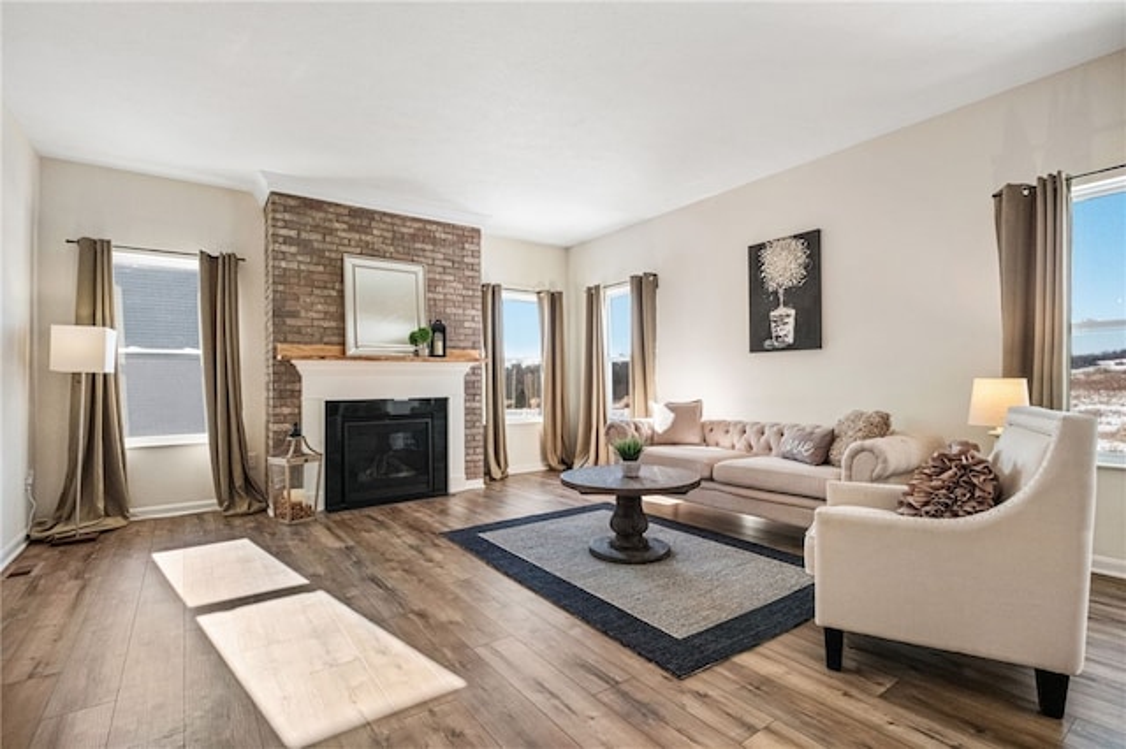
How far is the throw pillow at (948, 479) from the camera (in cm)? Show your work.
Opposite edges: (898, 500), (999, 499)
Real span ≈ 38.0 cm
Apparent span = √((999 − 898)² + (500 − 499)²) = 101 px
Focal length ≈ 540 px
Depth = focal length × real span / apparent span = 540 × 38.0 / 101 = 203.2 cm
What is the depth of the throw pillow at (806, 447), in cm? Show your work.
Opposite edges: (779, 445), (831, 444)
Real span ≈ 39.5 cm
Apparent span = √((831 − 779)² + (445 − 444)²) = 52 px
Depth = focal length × real span / apparent span = 540 × 39.5 / 52 = 410.2 cm
